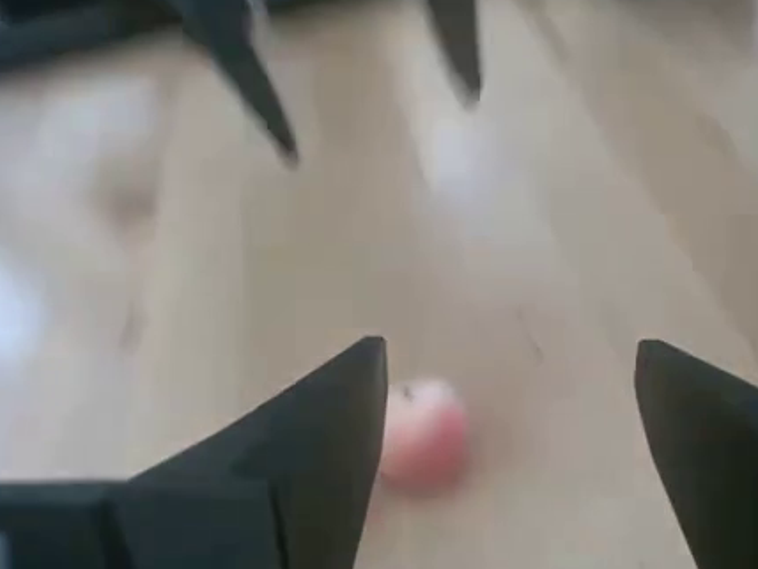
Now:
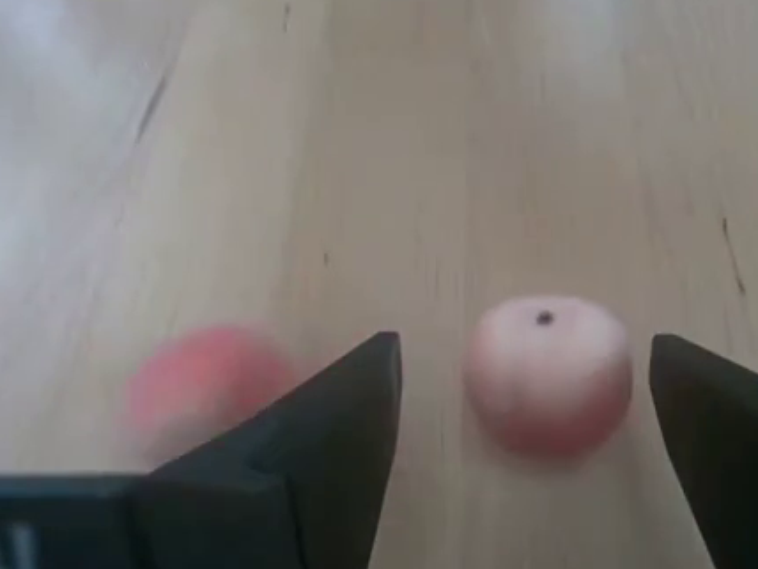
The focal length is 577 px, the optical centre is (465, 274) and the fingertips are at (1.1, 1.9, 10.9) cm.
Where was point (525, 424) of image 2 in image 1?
[405, 473]
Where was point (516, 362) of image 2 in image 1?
[395, 427]
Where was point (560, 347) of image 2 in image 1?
[418, 411]
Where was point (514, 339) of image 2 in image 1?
[393, 411]
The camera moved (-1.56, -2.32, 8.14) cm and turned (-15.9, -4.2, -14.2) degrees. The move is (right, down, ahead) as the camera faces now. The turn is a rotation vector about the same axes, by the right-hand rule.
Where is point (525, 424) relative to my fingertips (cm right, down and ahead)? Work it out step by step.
Match in image 1: (405, 473)
Lens distortion: small
With the camera's turn undone = (405, 473) rotated by (15.9, 4.2, 14.2) degrees = (424, 292)
Disparity in y = 292 - 424 = -132 px
Pixels from centre = 292 - 274 = 18 px
Depth = (focal length × move down - pixels from centre × move ahead) / disparity = (577 × (-2.32) - 18 × 8.14) / (-132) = (-1338.64 - 146.52) / (-132) = -1485.16 / (-132) = 11.3 cm
Right of the camera = (x - centre x) × depth / focal length = (525 - 465) × 11.3 / 577 = 1.2 cm
Down from the camera = (y - centre y) × depth / focal length = (424 - 274) × 11.3 / 577 = 2.9 cm
Offset = (right, down, depth) - fingertips = (1.2, 2.9, 11.3) - (1.1, 1.9, 10.9) = (0.1, 1.0, 0.4) cm
If I closed now, would that point be between the fingertips? maybe
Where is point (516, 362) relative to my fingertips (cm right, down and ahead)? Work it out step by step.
Match in image 1: (395, 427)
Lens distortion: small
With the camera's turn undone = (395, 427) rotated by (15.9, 4.2, 14.2) degrees = (424, 249)
Disparity in y = 249 - 362 = -113 px
Pixels from centre = 249 - 274 = -25 px
Depth = (focal length × move down - pixels from centre × move ahead) / disparity = (577 × (-2.32) - (-25) × 8.14) / (-113) = (-1338.64 - (-203.5)) / (-113) = -1135.14 / (-113) = 10.0 cm
Right of the camera = (x - centre x) × depth / focal length = (516 - 465) × 10.0 / 577 = 0.9 cm
Down from the camera = (y - centre y) × depth / focal length = (362 - 274) × 10.0 / 577 = 1.5 cm
Offset = (right, down, depth) - fingertips = (0.9, 1.5, 10.0) - (1.1, 1.9, 10.9) = (-0.2, -0.4, -0.9) cm
If I closed now, would that point be between the fingertips? yes
